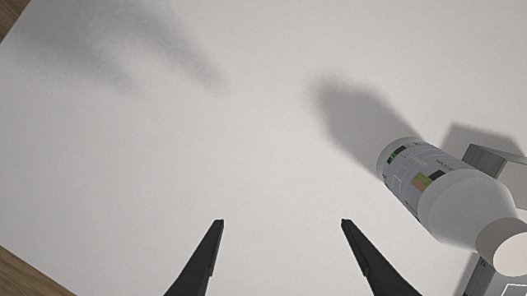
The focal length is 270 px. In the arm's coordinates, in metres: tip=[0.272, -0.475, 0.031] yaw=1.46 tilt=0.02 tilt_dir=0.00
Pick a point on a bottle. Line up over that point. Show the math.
Bottle: pixel (456, 203)
Going straight down, the gripper lands at: (274, 151)
Gap right in the image ≈ 0.111 m
Gap up in the image ≈ 0.000 m
Image right, in the arm's axes = (cos(yaw), sin(yaw)) = (cos(1.46), sin(1.46)) = (0.111, 0.994)
Image up, in the arm's axes = (-sin(yaw), cos(yaw)) = (-0.994, 0.111)
Move = gap right · image right + gap up · image up = 0.111 · (0.111, 0.994) + 0.000 · (-0.994, 0.111) = (0.012, 0.110) m
New position = tip + move = (0.272, -0.475) + (0.012, 0.110) = (0.284, -0.365) m
Distance to move = √(0.012² + 0.110²) = 0.111 m
Lined up before moving (within 0.02 m)? 0.111 ≥ 0.02, so no
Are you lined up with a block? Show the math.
Block: pixel (501, 169)
Going straight down, the gripper lands at: (274, 151)
Gap right in the image ≈ 0.186 m
Gap up in the image ≈ -0.001 m
Image right, in the arm's axes = (cos(yaw), sin(yaw)) = (cos(1.46), sin(1.46)) = (0.111, 0.994)
Image up, in the arm's axes = (-sin(yaw), cos(yaw)) = (-0.994, 0.111)
Move = gap right · image right + gap up · image up = 0.186 · (0.111, 0.994) + (-0.001) · (-0.994, 0.111) = (0.022, 0.185) m
New position = tip + move = (0.272, -0.475) + (0.022, 0.185) = (0.294, -0.290) m
Distance to move = √(0.022² + 0.185²) = 0.186 m
Lined up (within 0.02 m)? 0.186 ≥ 0.02, so no
